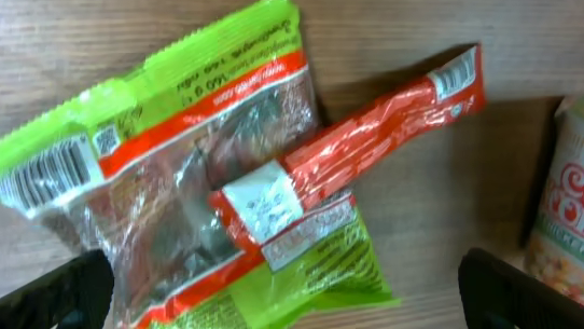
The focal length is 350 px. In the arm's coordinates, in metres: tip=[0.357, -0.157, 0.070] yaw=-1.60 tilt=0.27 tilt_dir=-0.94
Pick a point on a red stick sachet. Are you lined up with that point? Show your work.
Red stick sachet: at (261, 202)
Spot straight below the gripper: (258, 190)
Error right in the image ≈ 0.001 m
Error up in the image ≈ -0.005 m
Image right, in the arm's axes = (cos(yaw), sin(yaw)) = (cos(-1.60), sin(-1.60)) = (-0.029, -1.000)
Image up, in the arm's axes = (-sin(yaw), cos(yaw)) = (1.000, -0.029)
Move = error right × image right + error up × image up = 0.001 × (-0.029, -1.000) + (-0.005) × (1.000, -0.029) = (-0.005, -0.001) m
Goal = tip + move = (0.357, -0.157) + (-0.005, -0.001) = (0.352, -0.158) m
Length of the move = √((-0.005)² + (-0.001)²) = 0.005 m
Lined up (within 0.02 m)? 0.005 < 0.02, so yes
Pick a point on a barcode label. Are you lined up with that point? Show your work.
Barcode label: at (453, 78)
Spot straight below the gripper: (258, 190)
Error right in the image ≈ 0.092 m
Error up in the image ≈ 0.044 m
Image right, in the arm's axes = (cos(yaw), sin(yaw)) = (cos(-1.60), sin(-1.60)) = (-0.029, -1.000)
Image up, in the arm's axes = (-sin(yaw), cos(yaw)) = (1.000, -0.029)
Move = error right × image right + error up × image up = 0.092 × (-0.029, -1.000) + 0.044 × (1.000, -0.029) = (0.041, -0.093) m
Goal = tip + move = (0.357, -0.157) + (0.041, -0.093) = (0.398, -0.250) m
Length of the move = √(0.041² + (-0.093)²) = 0.102 m
Lined up (within 0.02 m)? 0.102 ≥ 0.02, so no
